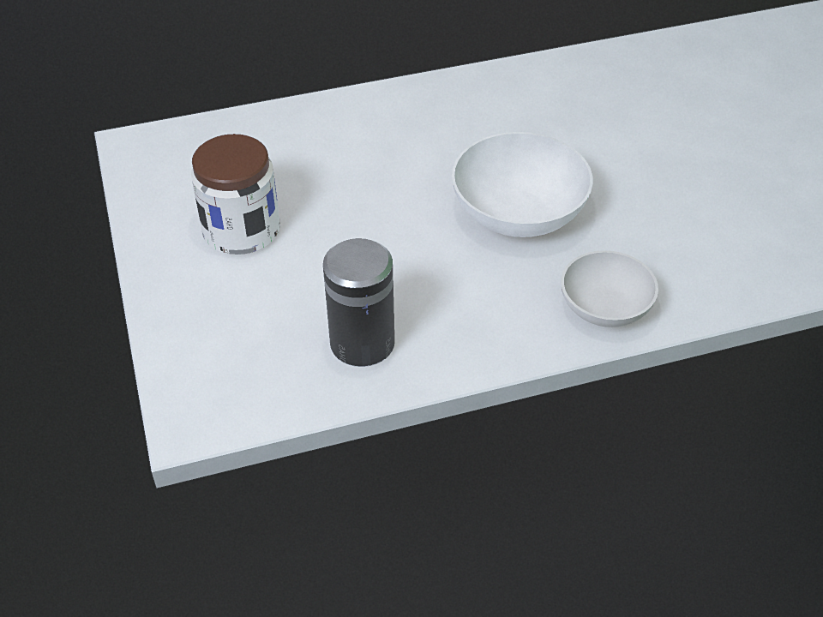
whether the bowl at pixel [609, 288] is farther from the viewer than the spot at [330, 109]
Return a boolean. false
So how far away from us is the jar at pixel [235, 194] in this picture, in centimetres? around 116 centimetres
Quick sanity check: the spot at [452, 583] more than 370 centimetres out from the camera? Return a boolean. false
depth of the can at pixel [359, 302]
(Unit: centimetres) around 104 centimetres
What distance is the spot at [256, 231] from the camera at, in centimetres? around 120 centimetres
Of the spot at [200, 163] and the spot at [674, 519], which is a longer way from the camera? the spot at [674, 519]
